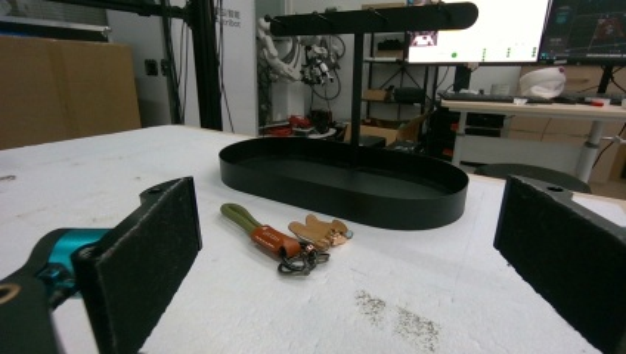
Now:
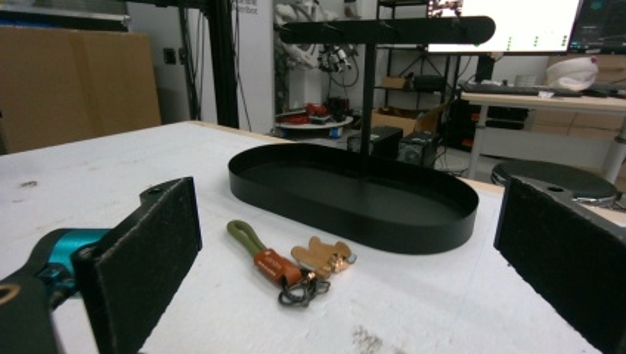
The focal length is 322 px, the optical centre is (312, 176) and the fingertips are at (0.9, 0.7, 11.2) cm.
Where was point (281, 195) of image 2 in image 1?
[274, 179]
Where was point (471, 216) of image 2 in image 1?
[462, 192]
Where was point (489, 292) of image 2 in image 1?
[485, 259]
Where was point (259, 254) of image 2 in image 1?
[255, 230]
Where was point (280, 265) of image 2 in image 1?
[278, 238]
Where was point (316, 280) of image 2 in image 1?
[315, 252]
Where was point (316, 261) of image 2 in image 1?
[314, 235]
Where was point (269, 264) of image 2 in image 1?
[267, 238]
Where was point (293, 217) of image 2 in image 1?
[286, 201]
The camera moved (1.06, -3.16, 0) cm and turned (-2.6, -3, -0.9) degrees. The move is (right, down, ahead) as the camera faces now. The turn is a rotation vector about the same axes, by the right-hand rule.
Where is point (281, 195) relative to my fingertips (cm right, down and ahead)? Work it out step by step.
Same point in image 1: (274, 179)
Lens distortion: small
Corrected for the turn = (274, 179) rotated by (2.6, 3, 0.9) degrees = (291, 164)
Shift in y = 164 - 195 = -31 px
Pixels from centre = 164 - 176 = -12 px
Depth = (focal length * move down - pixels from centre * move ahead) / shift = (322 * (-3.16) - (-12) * 0) / (-31) = (-1017.52 - 0) / (-31) = -1017.52 / (-31) = 32.8 cm
Right of the camera = (x - centre x) * depth / focal length = (281 - 312) * 32.8 / 322 = -3.2 cm
Down from the camera = (y - centre y) * depth / focal length = (195 - 176) * 32.8 / 322 = 1.9 cm
From the fingertips = (right, down, depth) - fingertips = (-3.2, 1.9, 32.8) - (0.9, 0.7, 11.2) = (-4.1, 1.2, 21.6) cm
Between the fingers? no
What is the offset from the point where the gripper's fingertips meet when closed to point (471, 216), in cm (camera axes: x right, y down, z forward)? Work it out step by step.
Same point in image 1: (462, 192)
Lens distortion: small
Corrected for the turn = (462, 192) rotated by (2.6, 3, 0.9) degrees = (483, 180)
Shift in y = 180 - 216 = -36 px
Pixels from centre = 180 - 176 = 4 px
Depth = (focal length * move down - pixels from centre * move ahead) / shift = (322 * (-3.16) - 4 * 0) / (-36) = (-1017.52 - 0) / (-36) = -1017.52 / (-36) = 28.3 cm
Right of the camera = (x - centre x) * depth / focal length = (471 - 312) * 28.3 / 322 = 14.0 cm
Down from the camera = (y - centre y) * depth / focal length = (216 - 176) * 28.3 / 322 = 3.5 cm
From the fingertips = (right, down, depth) - fingertips = (14.0, 3.5, 28.3) - (0.9, 0.7, 11.2) = (13.1, 2.8, 17.1) cm
Between the fingers? no
